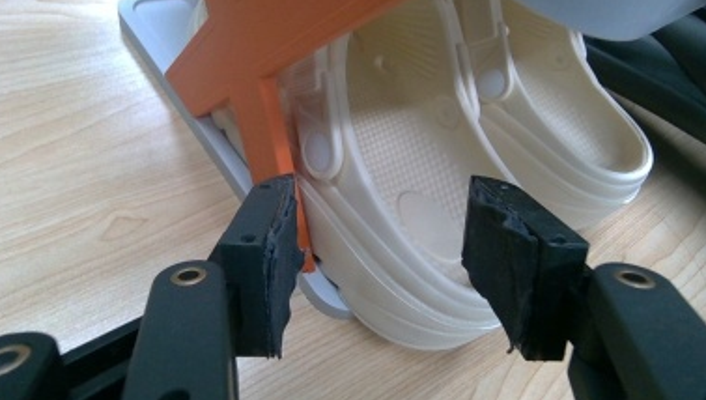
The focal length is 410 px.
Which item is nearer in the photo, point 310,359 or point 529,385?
point 310,359

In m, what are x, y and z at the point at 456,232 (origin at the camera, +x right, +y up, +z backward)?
(0.048, -0.015, -0.188)

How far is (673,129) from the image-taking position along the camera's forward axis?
385 mm

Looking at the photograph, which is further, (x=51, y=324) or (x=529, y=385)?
(x=529, y=385)

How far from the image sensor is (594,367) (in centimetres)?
7.1

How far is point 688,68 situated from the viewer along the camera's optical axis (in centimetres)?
31.7

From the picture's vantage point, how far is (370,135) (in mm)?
212

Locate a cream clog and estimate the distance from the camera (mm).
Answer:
(413, 165), 204 mm

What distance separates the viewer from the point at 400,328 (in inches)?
6.55

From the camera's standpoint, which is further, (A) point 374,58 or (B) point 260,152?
(A) point 374,58

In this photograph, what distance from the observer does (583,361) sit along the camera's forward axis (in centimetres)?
7.3

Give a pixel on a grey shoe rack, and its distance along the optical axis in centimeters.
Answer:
(159, 25), 26.1 centimeters

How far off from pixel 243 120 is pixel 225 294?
11.8 cm

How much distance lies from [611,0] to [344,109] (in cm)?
10.3

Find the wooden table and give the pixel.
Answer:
[58,165]

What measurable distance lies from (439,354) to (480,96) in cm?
13.8

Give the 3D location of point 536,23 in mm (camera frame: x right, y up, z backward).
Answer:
(116, 112, -258)

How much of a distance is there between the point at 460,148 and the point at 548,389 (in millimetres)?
130

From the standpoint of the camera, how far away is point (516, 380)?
204mm

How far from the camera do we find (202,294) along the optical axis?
2.60 inches
